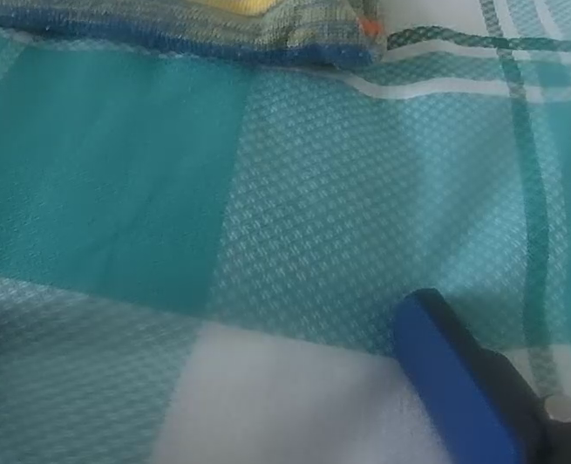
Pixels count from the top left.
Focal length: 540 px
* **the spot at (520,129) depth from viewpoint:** 122 millimetres.
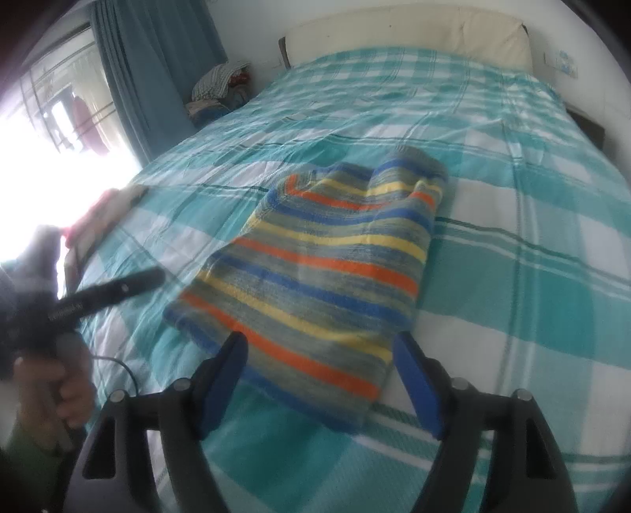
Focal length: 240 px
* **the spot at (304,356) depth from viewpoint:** 140 millimetres.
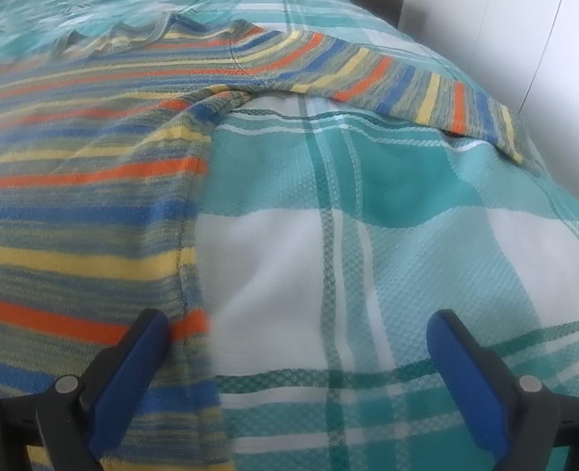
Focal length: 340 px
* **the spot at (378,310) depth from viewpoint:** 127 millimetres.
